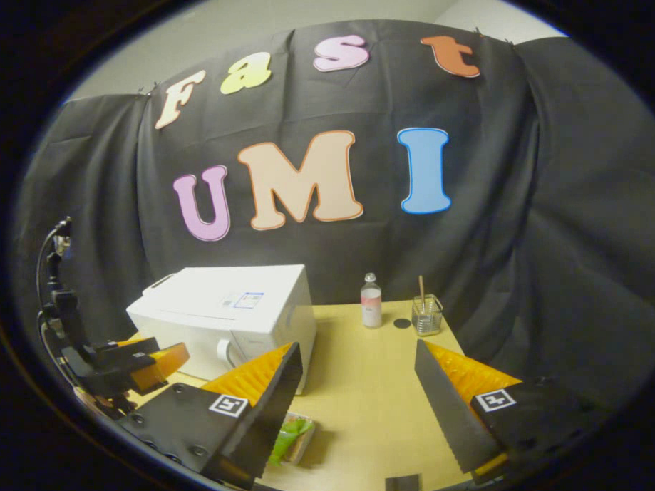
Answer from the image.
sensor-to-point x=308, y=375 distance - 49.6 cm.
point x=315, y=411 depth value - 37.4 cm.
point x=342, y=226 distance from lens - 70.6 cm.
estimated depth of point x=186, y=124 - 64.2 cm.
